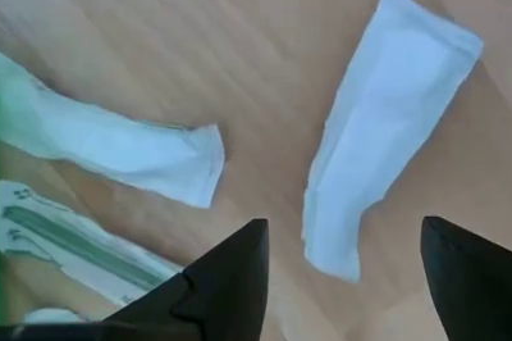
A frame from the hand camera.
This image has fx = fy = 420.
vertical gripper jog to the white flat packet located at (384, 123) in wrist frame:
up: 0.02 meters
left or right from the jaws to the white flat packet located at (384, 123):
right
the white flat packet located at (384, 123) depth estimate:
0.13 meters
